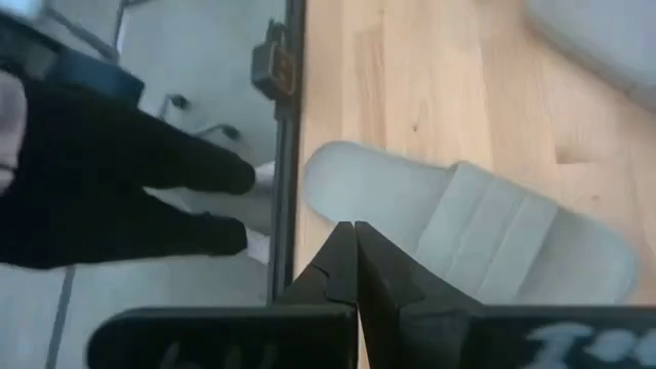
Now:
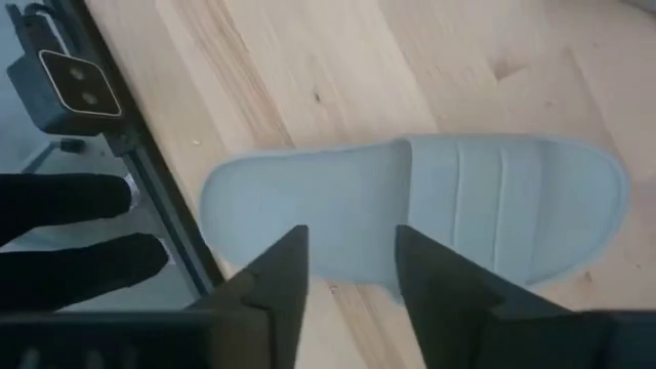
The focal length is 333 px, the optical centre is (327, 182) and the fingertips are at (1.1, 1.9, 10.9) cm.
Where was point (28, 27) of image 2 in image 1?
[273, 31]
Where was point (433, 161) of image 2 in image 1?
[465, 185]
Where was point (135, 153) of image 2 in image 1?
[286, 119]
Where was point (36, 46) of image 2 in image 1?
[272, 40]
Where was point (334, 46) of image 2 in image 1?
[442, 101]
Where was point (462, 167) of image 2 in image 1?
[485, 199]
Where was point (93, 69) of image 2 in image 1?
[290, 63]
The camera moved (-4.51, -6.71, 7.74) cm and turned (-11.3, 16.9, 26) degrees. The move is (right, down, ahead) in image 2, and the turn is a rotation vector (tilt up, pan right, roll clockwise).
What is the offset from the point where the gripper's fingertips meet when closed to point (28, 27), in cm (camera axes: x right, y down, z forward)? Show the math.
In image 1: (273, 31)
Lens distortion: small
Without the rotation = (273, 31) rotated by (11.3, -16.9, -26) degrees = (55, -7)
Parallax in y = -7 − 27 = -34 px
Pixels from centre = -7 − 182 = -189 px
Depth = (focal length × move down − pixels from centre × move ahead) / parallax = (333 × (-6.71) − (-189) × 7.74) / (-34) = (-2234.43 − (-1462.86)) / (-34) = -771.57 / (-34) = 22.7 cm
Right of the camera ≈ -20.6 cm
Down from the camera ≈ -10.6 cm
Offset = (right, down, depth) − fingertips = (-20.6, -10.6, 22.7) − (1.1, 1.9, 10.9) = (-21.7, -12.5, 11.8) cm
Is that point where the fingertips would close? no
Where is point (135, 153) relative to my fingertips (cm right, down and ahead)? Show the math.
In image 1: (286, 119)
Lens distortion: small
Without the rotation = (286, 119) rotated by (11.3, -16.9, -26) degrees = (132, 92)
Parallax in y = 92 − 153 = -61 px
Pixels from centre = 92 − 182 = -90 px
Depth = (focal length × move down − pixels from centre × move ahead) / parallax = (333 × (-6.71) − (-90) × 7.74) / (-61) = (-2234.43 − (-696.6)) / (-61) = -1537.83 / (-61) = 25.2 cm
Right of the camera = (x − centre x) × depth / focal length = (135 − 327) × 25.2 / 333 = -14.5 cm
Down from the camera = (y − centre y) × depth / focal length = (153 − 182) × 25.2 / 333 = -2.2 cm
Offset = (right, down, depth) − fingertips = (-14.5, -2.2, 25.2) − (1.1, 1.9, 10.9) = (-15.6, -4.1, 14.3) cm
Is that point where the fingertips would close? no
